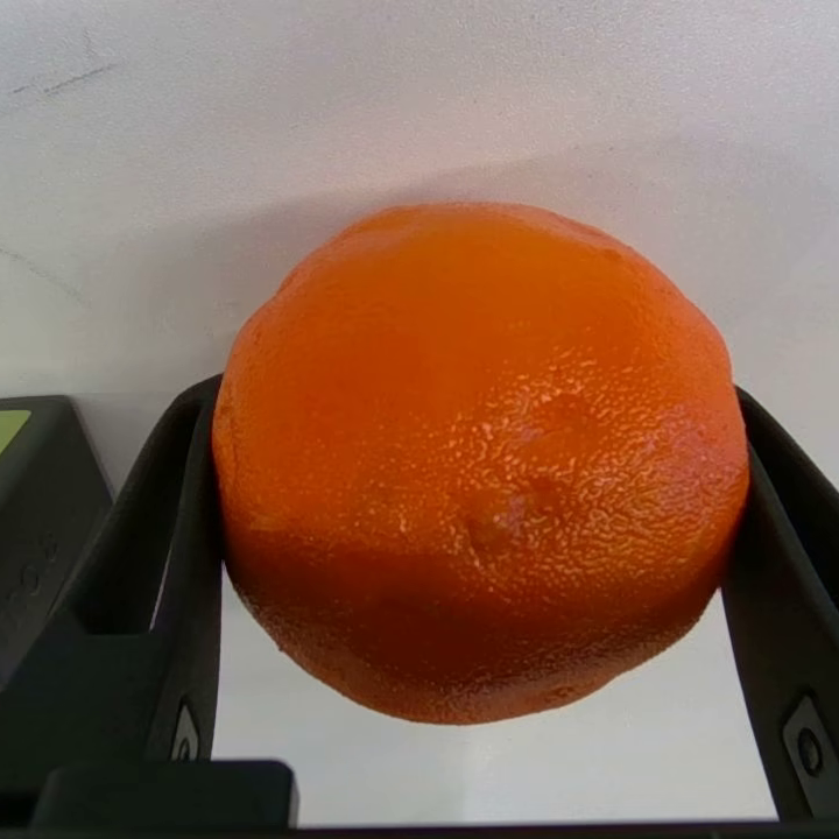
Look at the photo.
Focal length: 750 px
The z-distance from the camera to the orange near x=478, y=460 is 79 mm.
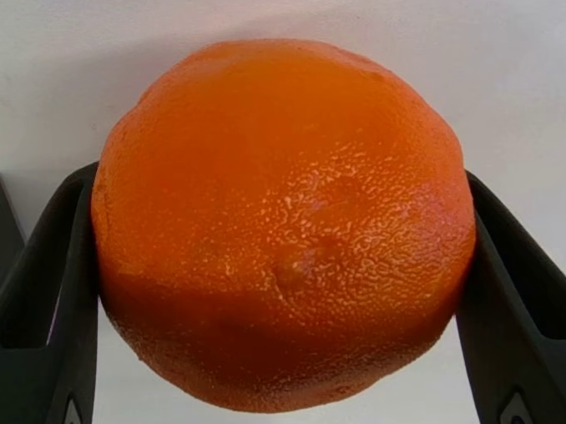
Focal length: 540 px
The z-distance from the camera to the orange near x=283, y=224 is 80 mm.
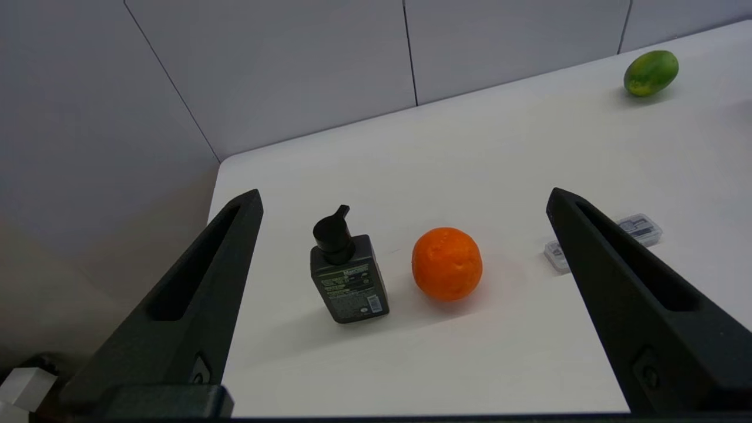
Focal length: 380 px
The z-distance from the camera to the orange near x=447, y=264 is 382 mm.
